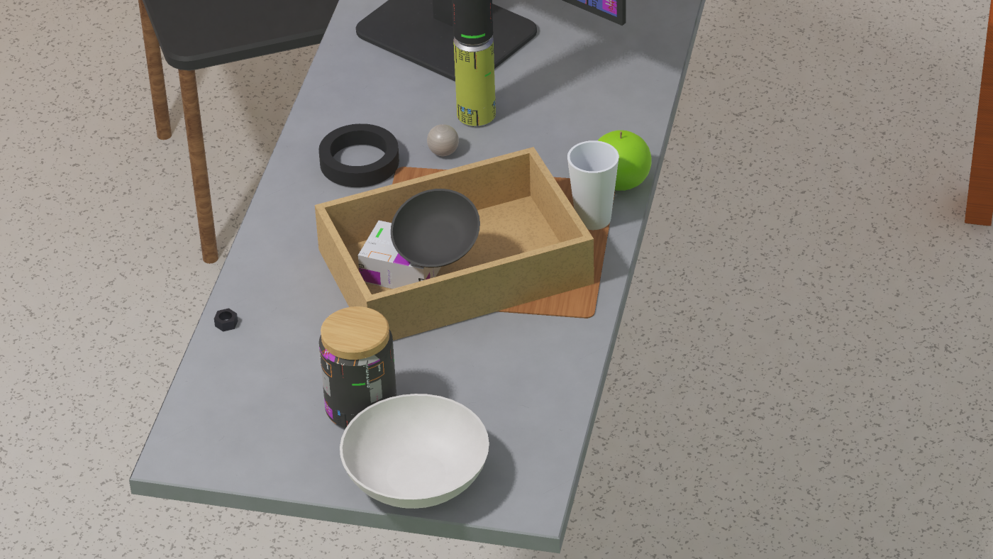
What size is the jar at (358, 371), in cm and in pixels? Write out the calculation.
Physical size ≈ 12.3 cm
Edges: (352, 306), (362, 410)
Apparent size = √((362 - 352)² + (410 - 306)²) = 104 px
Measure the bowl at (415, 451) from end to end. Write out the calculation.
Physical size ≈ 17.2 cm
Edges: (340, 451), (487, 451)
Apparent size = 487 - 340 = 147 px
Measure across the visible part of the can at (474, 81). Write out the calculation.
Physical size ≈ 5.2 cm
Edges: (455, 82), (494, 81)
Apparent size = √((494 - 455)² + (82 - 81)²) = 39 px
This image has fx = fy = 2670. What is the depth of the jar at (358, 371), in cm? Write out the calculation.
Depth = focal length · physical size / apparent size = 2670 · 12.3 / 104 = 315.8 cm
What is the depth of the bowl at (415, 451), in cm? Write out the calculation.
Depth = focal length · physical size / apparent size = 2670 · 17.2 / 147 = 312.4 cm
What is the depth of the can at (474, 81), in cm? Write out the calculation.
Depth = focal length · physical size / apparent size = 2670 · 5.2 / 39 = 356.0 cm
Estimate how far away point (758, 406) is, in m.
4.480
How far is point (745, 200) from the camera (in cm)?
488.7
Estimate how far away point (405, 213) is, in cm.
335.8
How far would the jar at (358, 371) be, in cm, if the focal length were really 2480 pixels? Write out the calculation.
Depth = focal length · physical size / apparent size = 2480 · 12.3 / 104 = 293.3 cm
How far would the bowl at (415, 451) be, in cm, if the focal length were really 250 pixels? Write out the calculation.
Depth = focal length · physical size / apparent size = 250 · 17.2 / 147 = 29.3 cm
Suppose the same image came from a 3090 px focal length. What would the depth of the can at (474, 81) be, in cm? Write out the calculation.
Depth = focal length · physical size / apparent size = 3090 · 5.2 / 39 = 412.0 cm
